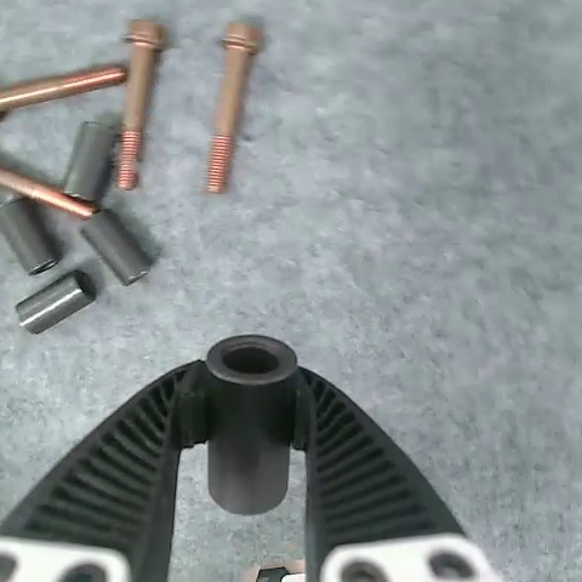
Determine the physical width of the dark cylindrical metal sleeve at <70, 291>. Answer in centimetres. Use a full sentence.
The real-world width of the dark cylindrical metal sleeve at <70, 291> is close to 1.7 cm.
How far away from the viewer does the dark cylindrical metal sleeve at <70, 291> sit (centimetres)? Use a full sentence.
Seen from the camera, the dark cylindrical metal sleeve at <70, 291> lies at a depth of 26.0 cm.
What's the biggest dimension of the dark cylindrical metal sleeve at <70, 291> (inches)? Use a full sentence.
The maximum extent of the dark cylindrical metal sleeve at <70, 291> is roughly 1.5 in.
